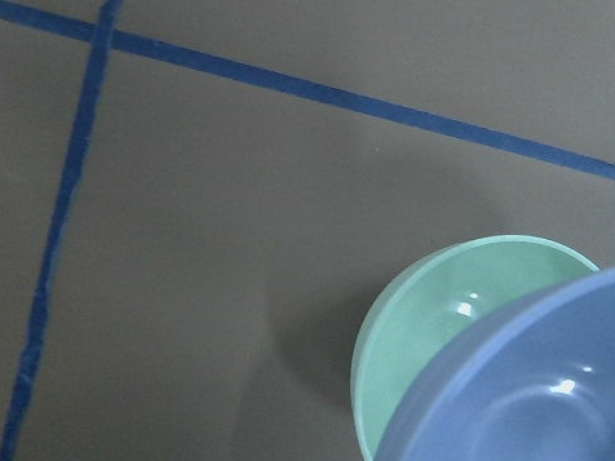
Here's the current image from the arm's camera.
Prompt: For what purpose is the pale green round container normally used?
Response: Holding food or drink

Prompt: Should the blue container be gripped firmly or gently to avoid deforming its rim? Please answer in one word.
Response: Gently

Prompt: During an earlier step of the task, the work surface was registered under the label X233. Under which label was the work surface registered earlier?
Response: X233

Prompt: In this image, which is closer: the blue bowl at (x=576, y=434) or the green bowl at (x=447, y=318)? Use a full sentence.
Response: Comparing how far the blue bowl at (x=576, y=434) and the green bowl at (x=447, y=318) are from the camera, the nearer is the blue bowl.

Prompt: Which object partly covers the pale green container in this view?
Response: The blue round container

